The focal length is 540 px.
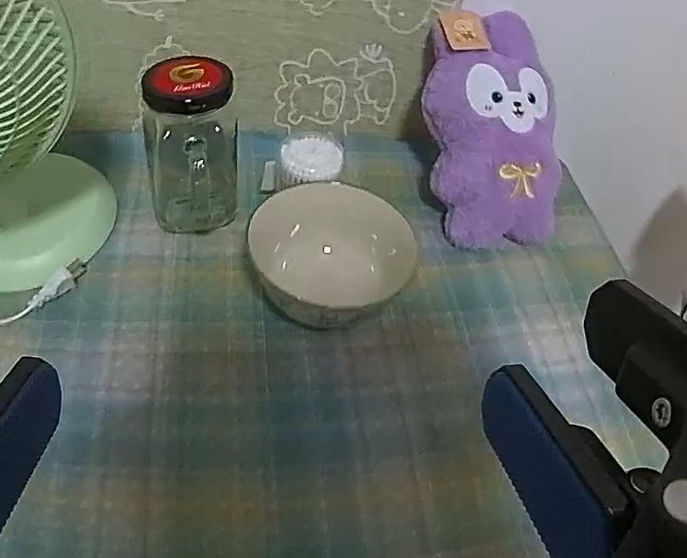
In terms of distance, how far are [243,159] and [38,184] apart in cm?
20.7

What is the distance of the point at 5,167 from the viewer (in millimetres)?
292

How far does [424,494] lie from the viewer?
0.345m

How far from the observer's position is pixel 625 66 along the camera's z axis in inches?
21.61

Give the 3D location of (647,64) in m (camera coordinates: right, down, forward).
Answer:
(0.386, -0.246, 0.550)

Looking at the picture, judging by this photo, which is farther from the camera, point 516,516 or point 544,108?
point 544,108

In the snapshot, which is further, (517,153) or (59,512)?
(517,153)

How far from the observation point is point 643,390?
83 millimetres

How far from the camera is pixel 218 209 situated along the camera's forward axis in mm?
450

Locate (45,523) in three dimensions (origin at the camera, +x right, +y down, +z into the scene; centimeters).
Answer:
(-18.3, 16.6, 28.3)

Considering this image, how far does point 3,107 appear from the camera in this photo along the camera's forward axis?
0.243m

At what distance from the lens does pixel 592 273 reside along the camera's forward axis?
50.4 centimetres

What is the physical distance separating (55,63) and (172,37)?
22.4cm

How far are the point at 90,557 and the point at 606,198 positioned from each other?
2.486ft

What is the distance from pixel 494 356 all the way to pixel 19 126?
0.382 meters

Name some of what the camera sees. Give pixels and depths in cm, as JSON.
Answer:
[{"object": "red lid", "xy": [189, 85], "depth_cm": 37.0}, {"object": "small white container", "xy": [310, 161], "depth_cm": 43.9}, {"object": "purple plush rabbit", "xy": [496, 148], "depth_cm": 45.6}, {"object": "pale bowl", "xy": [332, 254], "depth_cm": 43.2}]

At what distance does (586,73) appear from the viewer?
55.3cm

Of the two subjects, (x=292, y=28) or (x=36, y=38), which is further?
(x=292, y=28)
